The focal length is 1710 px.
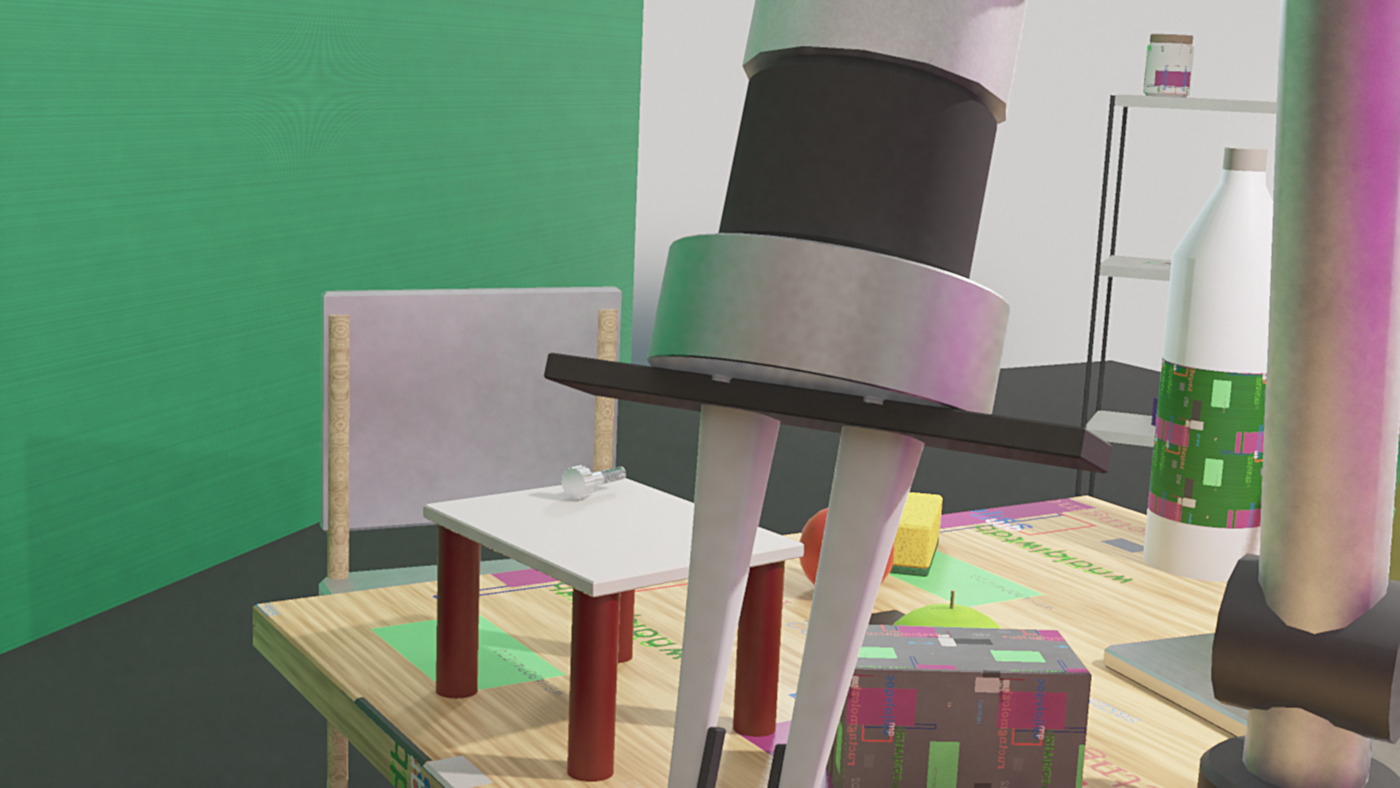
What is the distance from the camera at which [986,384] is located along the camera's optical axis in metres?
0.339

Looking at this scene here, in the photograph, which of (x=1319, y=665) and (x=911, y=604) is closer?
(x=1319, y=665)

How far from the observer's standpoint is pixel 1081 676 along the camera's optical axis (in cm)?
82.3

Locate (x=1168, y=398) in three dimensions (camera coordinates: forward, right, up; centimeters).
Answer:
(125.4, 34.3, -0.3)

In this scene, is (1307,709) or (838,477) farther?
(1307,709)

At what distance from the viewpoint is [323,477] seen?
7.547ft

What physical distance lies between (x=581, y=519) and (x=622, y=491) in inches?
2.68

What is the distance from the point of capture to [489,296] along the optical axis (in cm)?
234.5

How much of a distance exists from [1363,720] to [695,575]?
528 millimetres

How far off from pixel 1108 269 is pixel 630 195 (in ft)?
10.468

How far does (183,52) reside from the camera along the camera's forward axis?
3.589 meters

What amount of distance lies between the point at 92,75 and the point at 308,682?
2.630 m

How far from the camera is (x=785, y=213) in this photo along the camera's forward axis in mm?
336

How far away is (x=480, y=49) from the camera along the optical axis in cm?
478.6

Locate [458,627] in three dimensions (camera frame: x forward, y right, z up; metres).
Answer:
(0.952, -0.134, -0.130)

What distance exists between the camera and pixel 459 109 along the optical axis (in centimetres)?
471.2

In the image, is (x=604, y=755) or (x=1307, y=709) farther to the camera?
(x=604, y=755)
